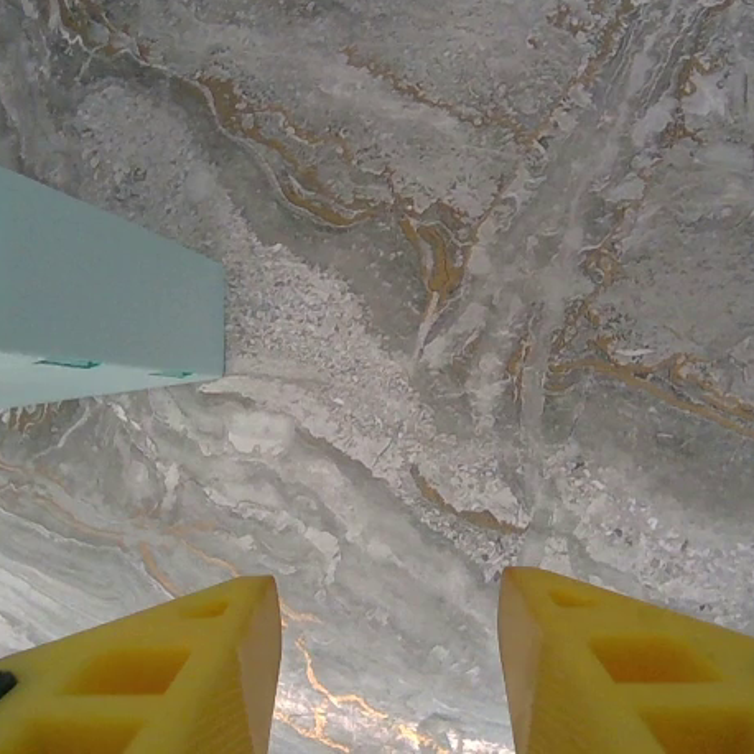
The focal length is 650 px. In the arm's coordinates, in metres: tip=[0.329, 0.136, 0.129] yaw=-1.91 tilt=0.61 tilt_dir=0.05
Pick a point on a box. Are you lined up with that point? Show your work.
Box: at (5, 293)
Where the gripper would land, going straight down: (479, 513)
Gap right in the picture ≈ -0.086 m
Gap up in the picture ≈ 0.055 m
Picture right, in the arm's axes = (cos(yaw), sin(yaw)) = (cos(-1.91), sin(-1.91)) = (-0.333, -0.943)
Picture up, in the arm's axes = (-sin(yaw), cos(yaw)) = (0.943, -0.333)
Move = gap right * picture right + gap up * picture up = -0.086 * (-0.333, -0.943) + 0.055 * (0.943, -0.333) = (0.081, 0.063) m
Goal = tip + move = (0.329, 0.136) + (0.081, 0.063) = (0.410, 0.199) m
Distance to move = sqrt(0.081^2 + 0.063^2) = 0.103 m
Lined up (within 0.02 m)? 0.103 >= 0.02, so no
